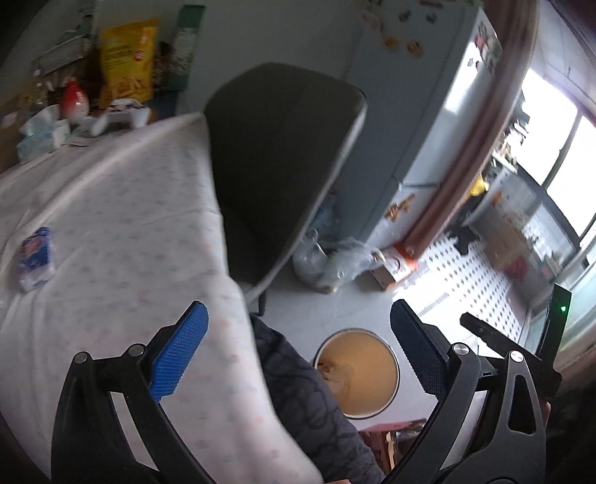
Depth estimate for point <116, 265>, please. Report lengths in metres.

0.174

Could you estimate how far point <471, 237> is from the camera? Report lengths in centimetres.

196.9

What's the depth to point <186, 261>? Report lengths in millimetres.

204

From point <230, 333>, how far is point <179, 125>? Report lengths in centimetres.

40.7

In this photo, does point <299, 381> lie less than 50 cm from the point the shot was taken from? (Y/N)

Y

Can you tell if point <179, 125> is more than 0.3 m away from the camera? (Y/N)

Y

